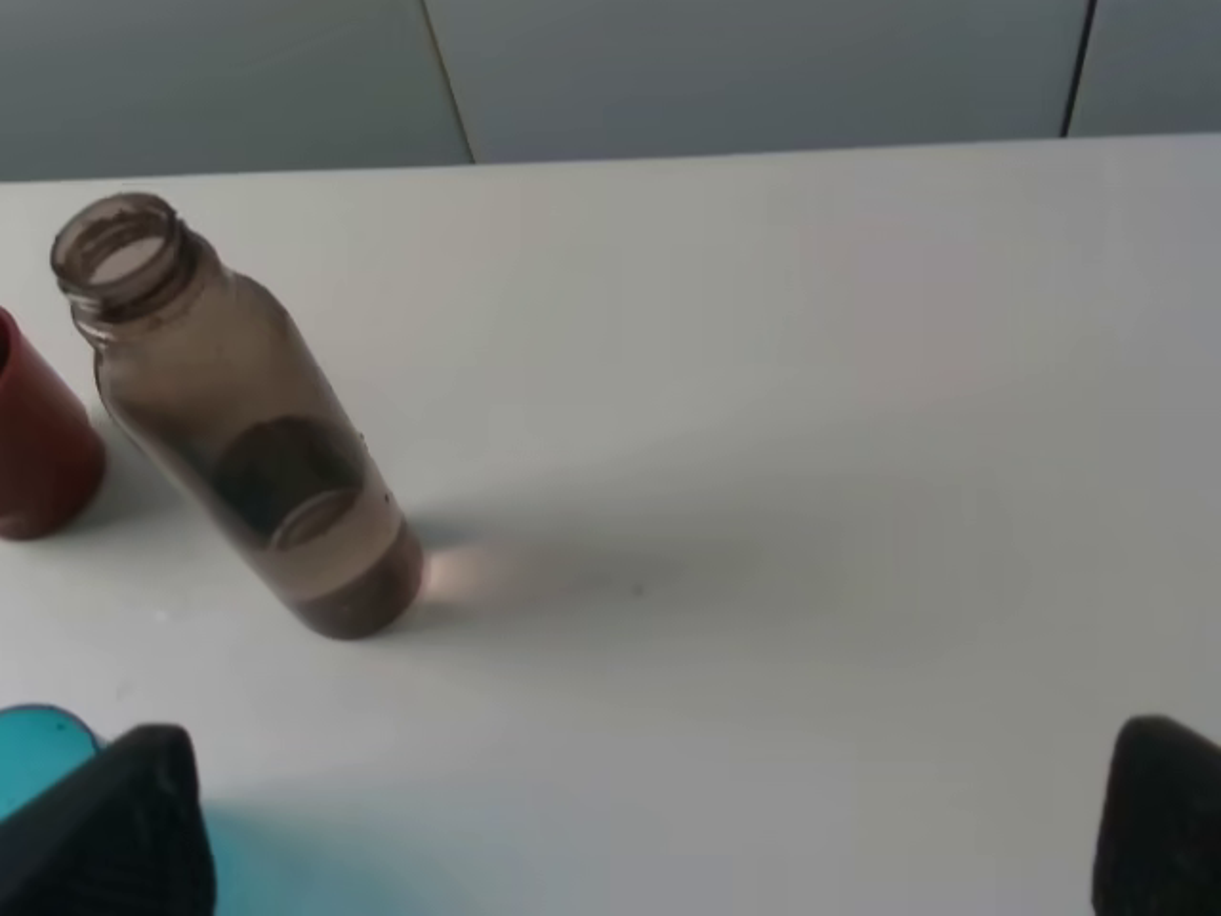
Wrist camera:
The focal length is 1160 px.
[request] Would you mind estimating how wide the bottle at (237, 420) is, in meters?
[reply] 0.064
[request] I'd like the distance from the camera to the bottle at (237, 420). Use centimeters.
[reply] 38.2
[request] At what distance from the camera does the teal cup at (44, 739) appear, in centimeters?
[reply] 41.0
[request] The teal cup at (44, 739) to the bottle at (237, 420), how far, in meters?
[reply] 0.137
